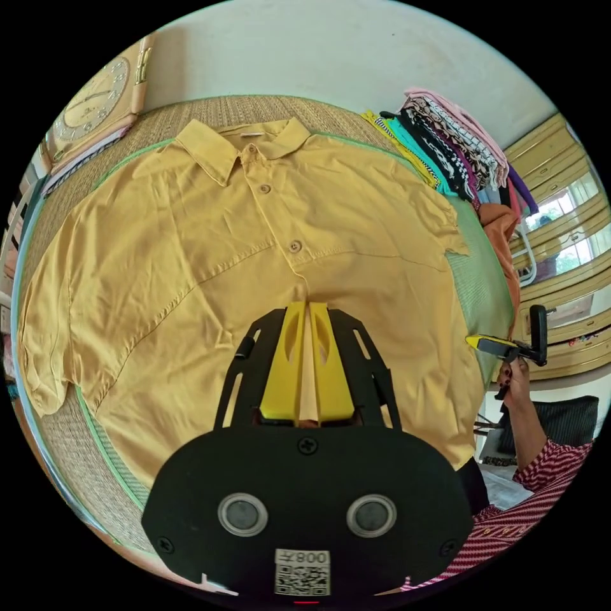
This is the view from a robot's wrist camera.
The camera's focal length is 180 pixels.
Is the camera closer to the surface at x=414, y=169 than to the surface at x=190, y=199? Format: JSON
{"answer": false}
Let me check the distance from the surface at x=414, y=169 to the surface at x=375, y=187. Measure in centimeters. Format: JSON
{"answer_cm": 33.0}
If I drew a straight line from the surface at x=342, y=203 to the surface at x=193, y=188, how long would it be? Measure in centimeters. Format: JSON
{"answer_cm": 21.9}
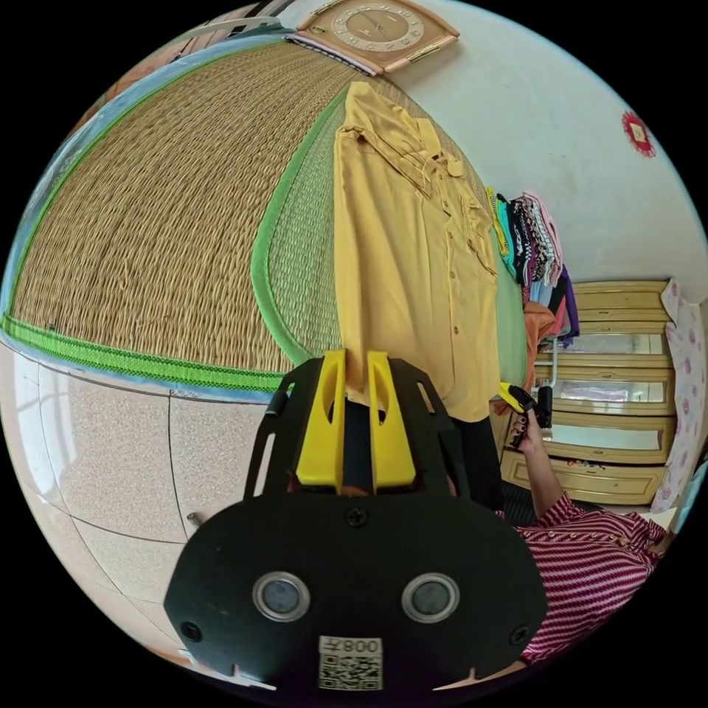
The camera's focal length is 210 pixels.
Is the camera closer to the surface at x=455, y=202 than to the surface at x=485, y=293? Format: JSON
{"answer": true}
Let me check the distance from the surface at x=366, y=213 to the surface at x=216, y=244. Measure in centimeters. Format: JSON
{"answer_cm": 17.6}
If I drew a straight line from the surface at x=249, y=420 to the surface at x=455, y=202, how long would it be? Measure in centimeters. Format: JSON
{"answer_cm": 93.8}
